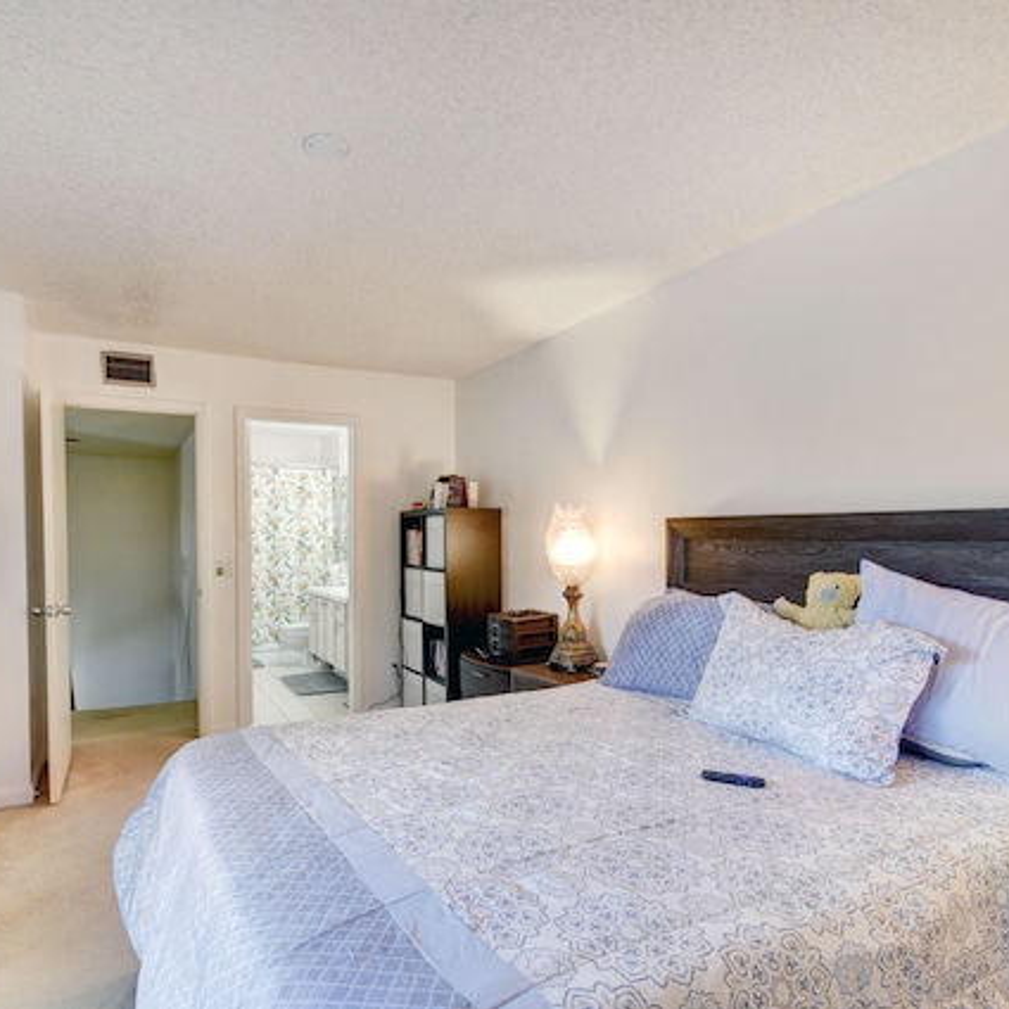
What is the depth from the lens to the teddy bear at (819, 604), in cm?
208.0
